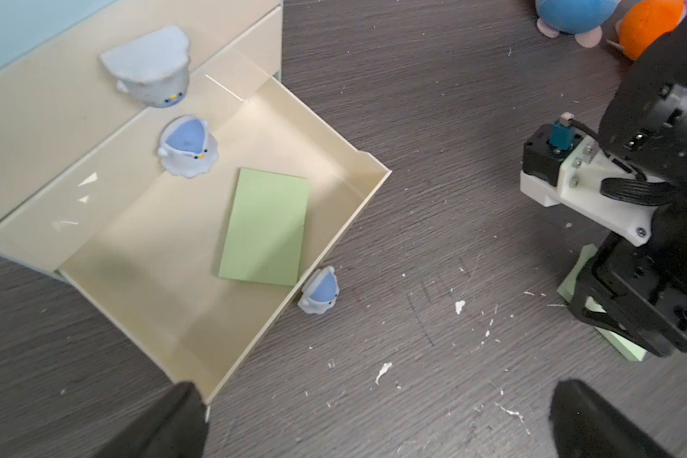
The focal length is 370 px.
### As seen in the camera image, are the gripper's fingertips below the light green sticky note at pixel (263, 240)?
Yes.

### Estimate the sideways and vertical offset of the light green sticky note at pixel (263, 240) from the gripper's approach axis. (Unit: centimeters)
The in-plane displacement from the gripper axis to the light green sticky note at pixel (263, 240) amounts to 7.7 cm to the left and 6.2 cm down.

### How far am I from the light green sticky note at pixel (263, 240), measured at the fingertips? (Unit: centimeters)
The light green sticky note at pixel (263, 240) is 19.0 cm away.

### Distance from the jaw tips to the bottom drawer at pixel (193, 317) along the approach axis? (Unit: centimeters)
About 12.0 cm along the axis.

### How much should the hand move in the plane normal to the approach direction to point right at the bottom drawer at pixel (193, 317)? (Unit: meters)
The sideways and vertical offset from the gripper's axis to the bottom drawer at pixel (193, 317) is 0.116 m to the left and 0.090 m down.

